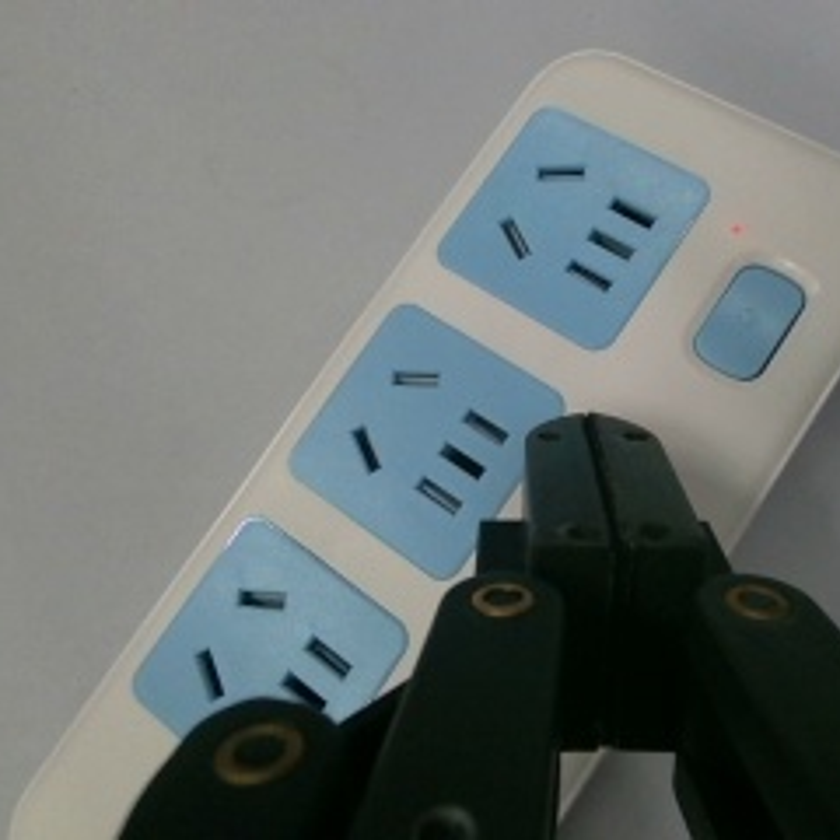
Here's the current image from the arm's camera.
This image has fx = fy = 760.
Width of the blue switch please. No need to be exact.
=> about 0.01 m
Estimate, in the real 3D scene, the distance from the blue switch located at (747, 316) to the strip located at (572, 383). No need to be exact.
=> about 0.03 m
Length of the blue switch? No need to be exact.
=> about 0.02 m
Find the distance between the blue switch and the camera. No need to be exact.
=> about 0.12 m
